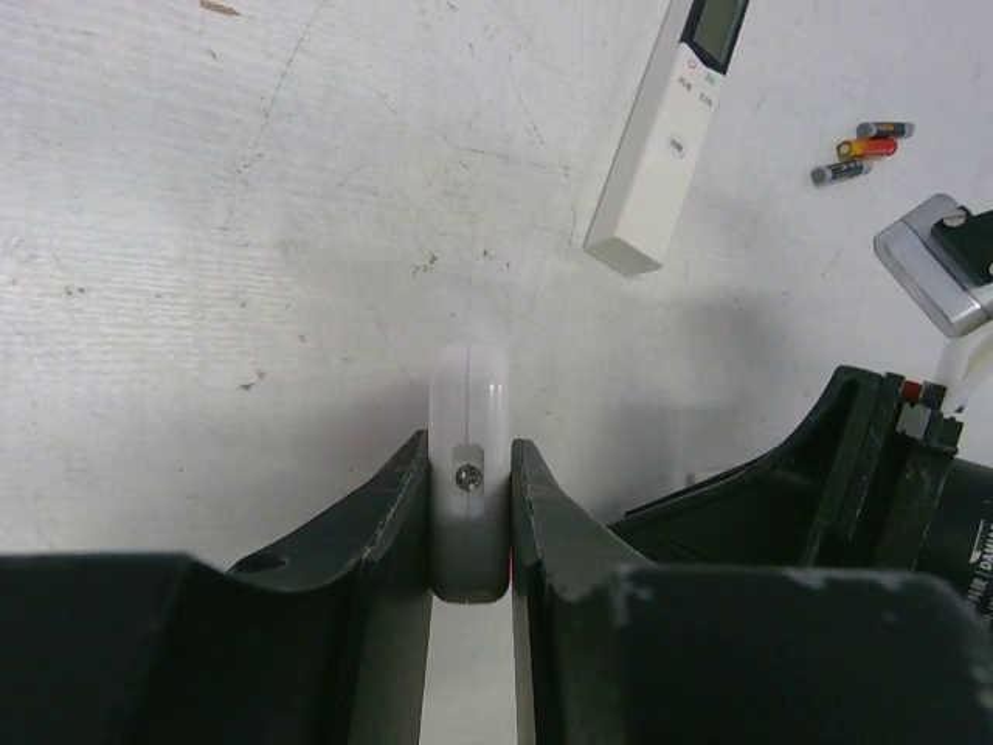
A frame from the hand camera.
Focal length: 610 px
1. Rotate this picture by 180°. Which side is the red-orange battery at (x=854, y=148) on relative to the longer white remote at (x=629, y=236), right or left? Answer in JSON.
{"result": "left"}
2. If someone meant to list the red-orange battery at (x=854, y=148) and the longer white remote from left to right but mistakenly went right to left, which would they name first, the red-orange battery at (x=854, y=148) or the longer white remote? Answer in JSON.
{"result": "the red-orange battery"}
